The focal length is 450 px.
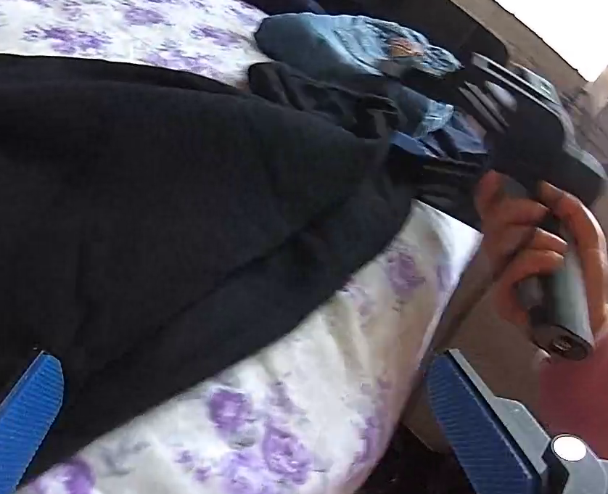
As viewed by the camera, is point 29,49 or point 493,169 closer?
point 29,49

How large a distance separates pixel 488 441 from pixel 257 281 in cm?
11.9

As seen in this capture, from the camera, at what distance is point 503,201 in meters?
0.258

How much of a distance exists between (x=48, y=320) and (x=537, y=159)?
0.892 feet

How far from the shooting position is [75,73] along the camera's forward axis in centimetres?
20.2

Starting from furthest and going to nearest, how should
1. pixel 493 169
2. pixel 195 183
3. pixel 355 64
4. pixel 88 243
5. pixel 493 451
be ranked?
pixel 355 64, pixel 493 169, pixel 195 183, pixel 88 243, pixel 493 451

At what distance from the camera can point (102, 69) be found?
0.219 metres

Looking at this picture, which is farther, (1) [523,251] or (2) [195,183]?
(1) [523,251]

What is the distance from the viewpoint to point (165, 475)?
0.363ft

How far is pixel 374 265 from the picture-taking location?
254 millimetres

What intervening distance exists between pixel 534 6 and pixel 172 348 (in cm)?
101.4

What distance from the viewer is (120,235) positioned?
0.152m

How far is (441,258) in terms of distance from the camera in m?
0.319

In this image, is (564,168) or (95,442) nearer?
(95,442)

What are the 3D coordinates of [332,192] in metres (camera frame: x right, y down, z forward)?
(0.016, -0.030, 0.243)

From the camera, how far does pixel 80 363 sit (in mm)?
114

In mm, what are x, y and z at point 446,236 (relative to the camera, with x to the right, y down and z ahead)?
(116, -8, 349)

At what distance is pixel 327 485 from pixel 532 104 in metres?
0.237

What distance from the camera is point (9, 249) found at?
120 millimetres

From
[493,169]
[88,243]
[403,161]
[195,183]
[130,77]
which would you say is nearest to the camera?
[88,243]

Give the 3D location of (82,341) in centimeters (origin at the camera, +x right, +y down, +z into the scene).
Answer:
(-6.5, 2.9, 11.8)

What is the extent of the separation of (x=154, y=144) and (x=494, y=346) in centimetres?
94.7

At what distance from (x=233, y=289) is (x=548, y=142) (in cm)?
20.9
